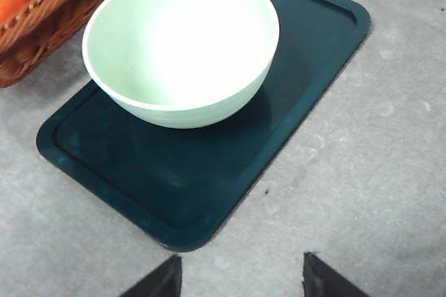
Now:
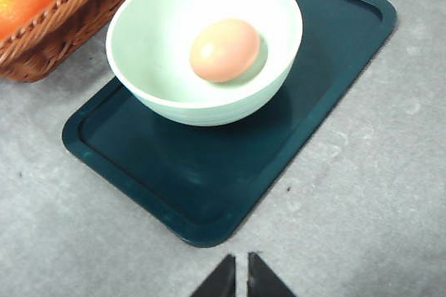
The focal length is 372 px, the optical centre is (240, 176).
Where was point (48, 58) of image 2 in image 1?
[21, 63]
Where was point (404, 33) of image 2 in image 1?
[378, 37]
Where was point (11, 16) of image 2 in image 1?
out of view
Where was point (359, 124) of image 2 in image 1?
[335, 126]
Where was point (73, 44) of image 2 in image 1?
[48, 49]
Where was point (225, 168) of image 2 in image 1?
[203, 172]
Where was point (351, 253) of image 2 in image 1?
[328, 254]
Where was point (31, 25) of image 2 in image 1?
[3, 29]
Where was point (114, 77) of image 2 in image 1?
[90, 80]
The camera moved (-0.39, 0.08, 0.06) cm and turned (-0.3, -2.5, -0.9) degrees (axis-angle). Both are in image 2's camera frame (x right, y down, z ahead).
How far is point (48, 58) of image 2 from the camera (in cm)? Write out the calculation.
Same point in image 1: (21, 63)
Lens distortion: small
With the camera's turn undone = (21, 63) rotated by (0.3, 2.5, 0.9) degrees = (44, 60)
Shift in x = 44 − 48 = -4 px, too small to triangulate
Estimated depth ≈ 31.3 cm
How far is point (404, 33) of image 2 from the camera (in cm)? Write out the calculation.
Same point in image 1: (378, 37)
Lens distortion: small
With the camera's turn undone = (378, 37) rotated by (0.3, 2.5, 0.9) degrees = (399, 35)
Shift in x = 399 − 404 = -5 px, too small to triangulate
Estimated depth ≈ 32.3 cm
